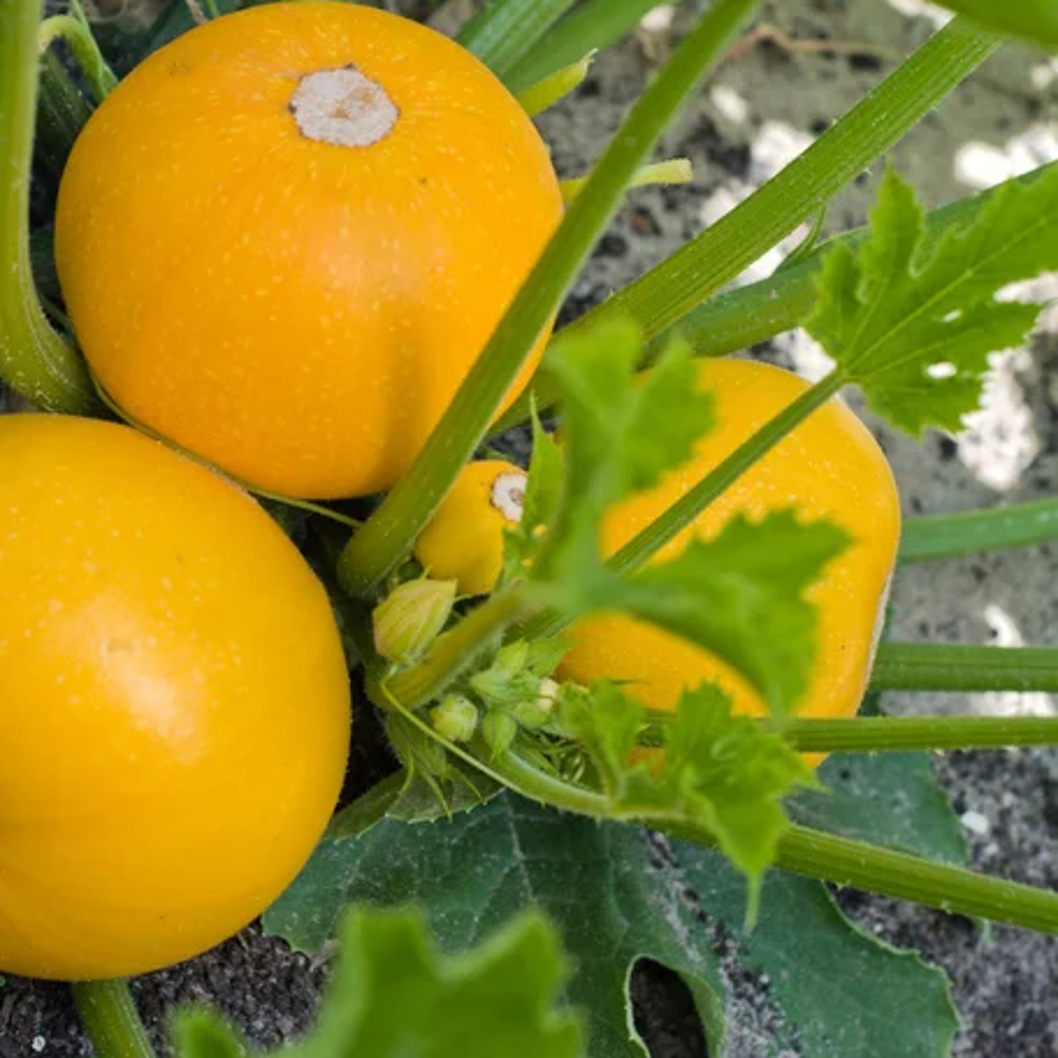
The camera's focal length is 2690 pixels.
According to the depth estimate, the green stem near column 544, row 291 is 53 cm from the camera.
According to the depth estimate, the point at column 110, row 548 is 58 cm from the camera.
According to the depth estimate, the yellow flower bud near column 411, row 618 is 61 cm from the camera.
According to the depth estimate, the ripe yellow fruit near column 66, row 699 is 57 cm from the camera.
